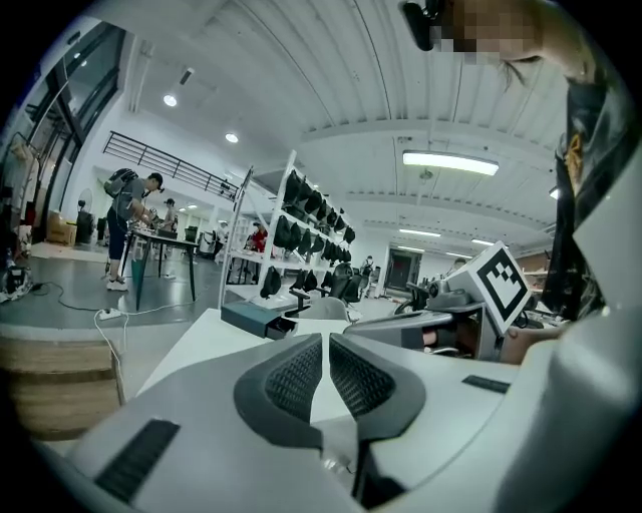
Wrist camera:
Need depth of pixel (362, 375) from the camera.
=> I'd estimate 6.9 cm.
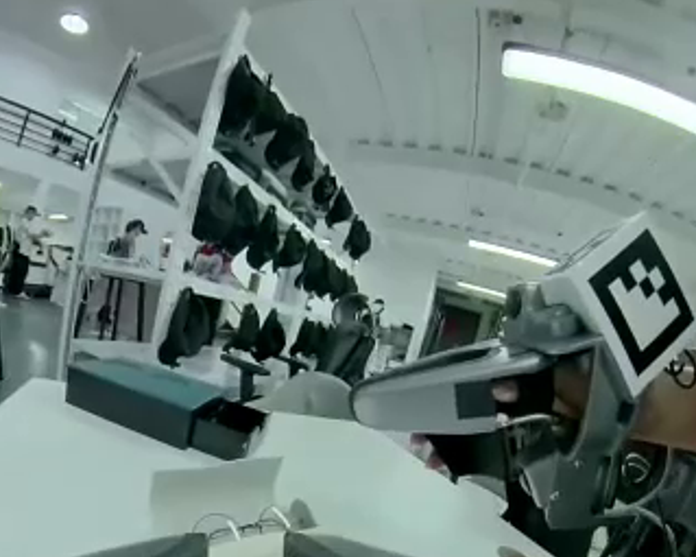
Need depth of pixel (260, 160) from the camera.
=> I'd estimate 155.0 cm.
